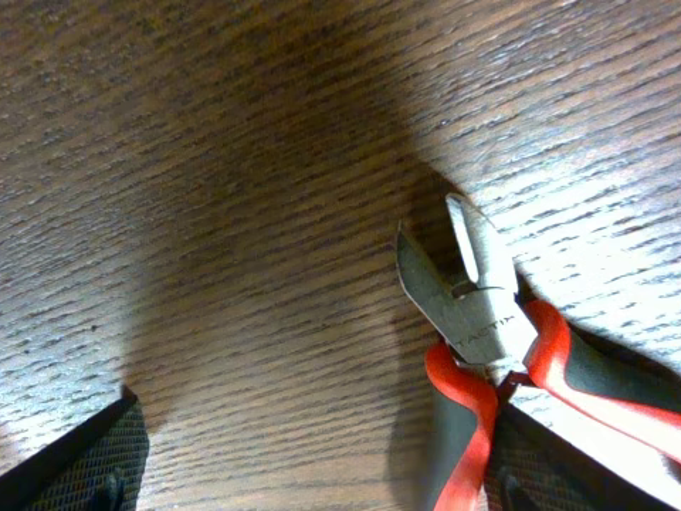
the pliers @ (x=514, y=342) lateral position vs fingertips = 3 centimeters to the right
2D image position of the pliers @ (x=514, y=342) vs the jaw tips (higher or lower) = higher
